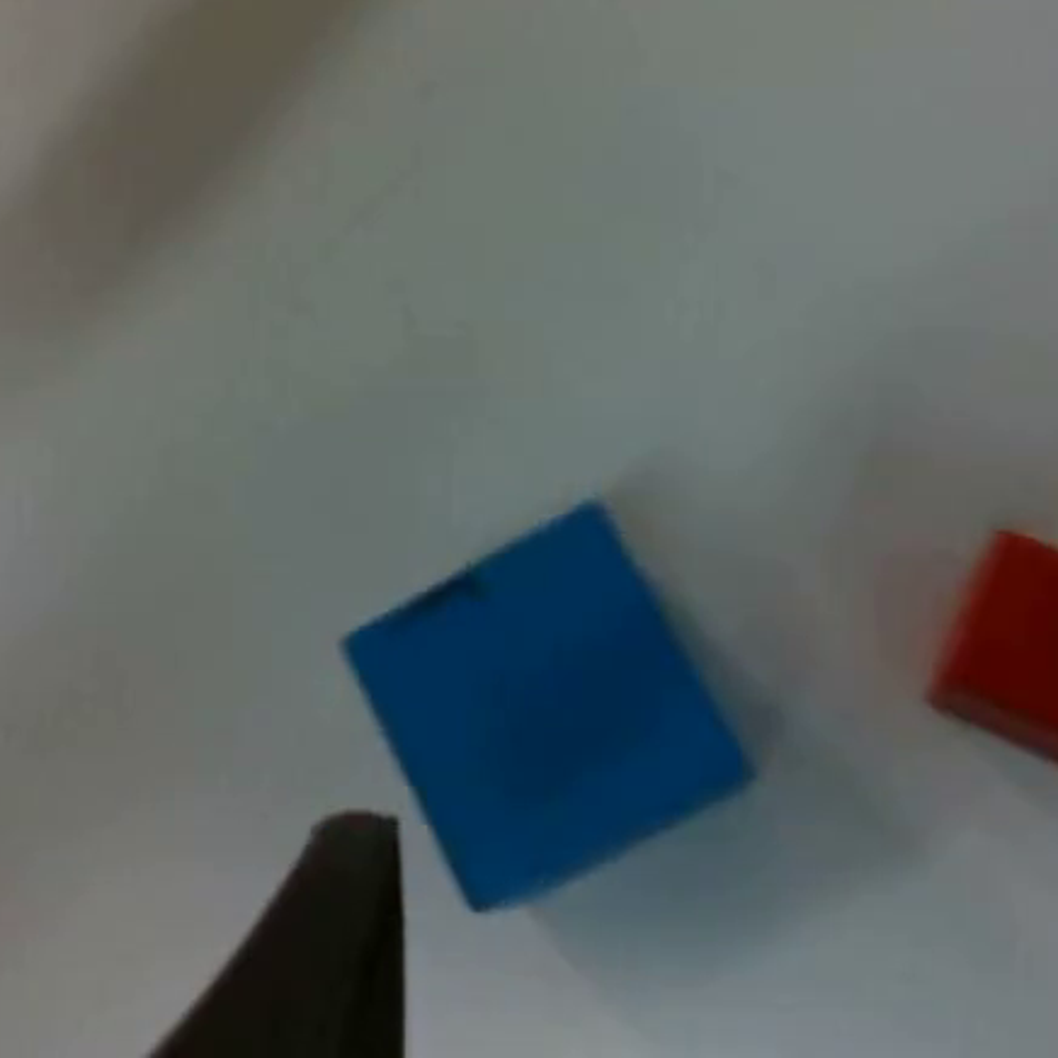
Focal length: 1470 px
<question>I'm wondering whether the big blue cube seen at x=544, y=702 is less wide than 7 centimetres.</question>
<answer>yes</answer>
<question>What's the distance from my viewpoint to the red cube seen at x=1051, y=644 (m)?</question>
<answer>Approximately 0.237 metres.</answer>
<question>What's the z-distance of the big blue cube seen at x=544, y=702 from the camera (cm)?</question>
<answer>I'd estimate 23.8 centimetres.</answer>
